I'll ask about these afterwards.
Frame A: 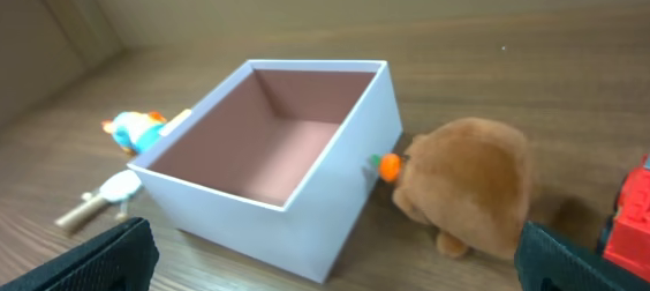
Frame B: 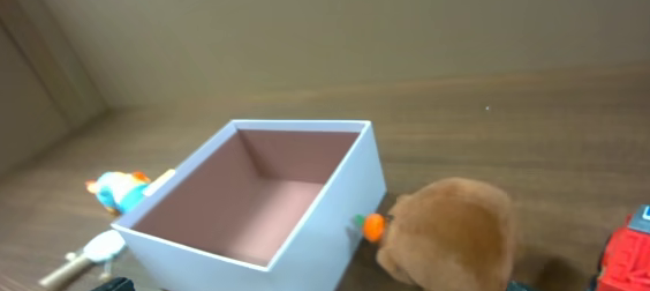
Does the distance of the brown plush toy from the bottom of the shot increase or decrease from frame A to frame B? decrease
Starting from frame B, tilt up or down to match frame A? down
